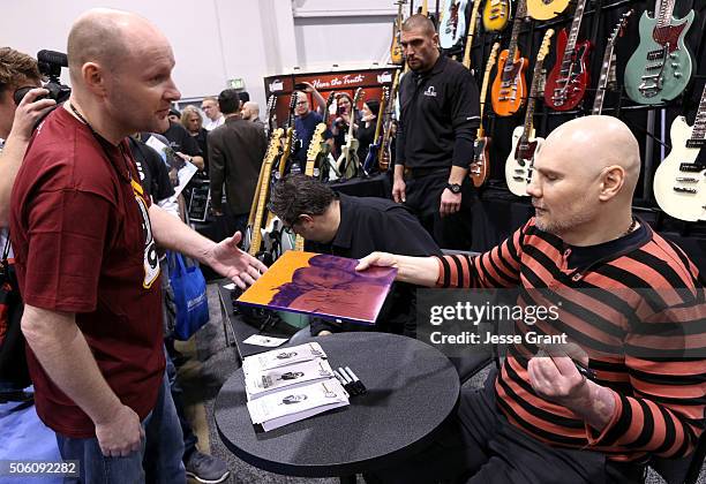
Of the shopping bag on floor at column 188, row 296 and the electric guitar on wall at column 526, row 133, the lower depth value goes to the shopping bag on floor.
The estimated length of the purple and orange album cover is 0.36 metres.
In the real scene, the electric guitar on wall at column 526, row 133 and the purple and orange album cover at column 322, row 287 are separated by 2.18 metres, point to point.
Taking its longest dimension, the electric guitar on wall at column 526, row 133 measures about 0.93 metres.
